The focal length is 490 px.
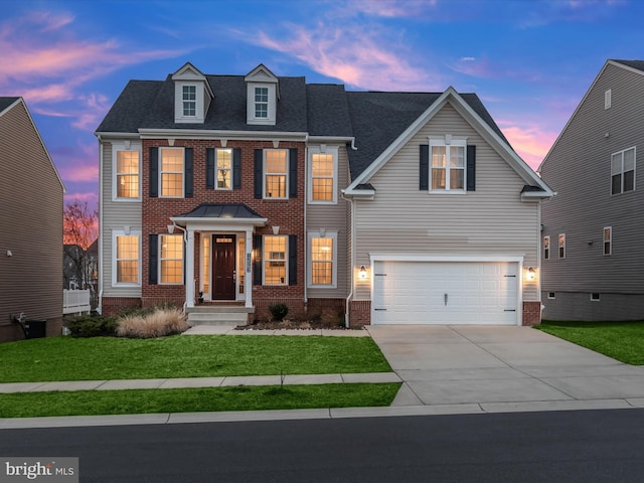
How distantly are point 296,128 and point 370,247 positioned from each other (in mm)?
5870

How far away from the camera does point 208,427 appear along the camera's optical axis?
7191mm

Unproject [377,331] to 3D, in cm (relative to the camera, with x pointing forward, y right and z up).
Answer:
(1575, 181, -292)

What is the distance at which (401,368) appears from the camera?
10859mm

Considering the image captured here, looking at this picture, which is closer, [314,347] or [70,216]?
[314,347]

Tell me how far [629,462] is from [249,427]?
16.1 feet

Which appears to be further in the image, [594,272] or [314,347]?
[594,272]

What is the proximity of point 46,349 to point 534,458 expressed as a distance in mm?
12998

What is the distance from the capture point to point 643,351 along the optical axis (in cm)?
1210

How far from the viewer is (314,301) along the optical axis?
762 inches

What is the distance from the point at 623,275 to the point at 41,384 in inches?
927

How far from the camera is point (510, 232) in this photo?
17297 mm

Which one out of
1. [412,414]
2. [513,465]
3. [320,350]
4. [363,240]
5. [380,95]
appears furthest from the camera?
[380,95]

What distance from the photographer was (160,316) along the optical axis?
1578 centimetres

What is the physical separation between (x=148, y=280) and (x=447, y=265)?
11.3 metres

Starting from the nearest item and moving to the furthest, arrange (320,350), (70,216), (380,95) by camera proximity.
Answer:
(320,350)
(380,95)
(70,216)

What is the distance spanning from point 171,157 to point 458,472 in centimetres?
1662

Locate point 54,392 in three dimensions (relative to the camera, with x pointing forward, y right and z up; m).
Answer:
(9.12, -5.01, -2.84)

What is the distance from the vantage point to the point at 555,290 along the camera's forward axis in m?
28.2

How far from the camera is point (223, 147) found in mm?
19141

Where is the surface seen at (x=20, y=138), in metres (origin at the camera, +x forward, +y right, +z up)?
(22.27, -13.80, 4.72)

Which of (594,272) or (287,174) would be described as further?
(594,272)

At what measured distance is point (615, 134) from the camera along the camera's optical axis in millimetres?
23219
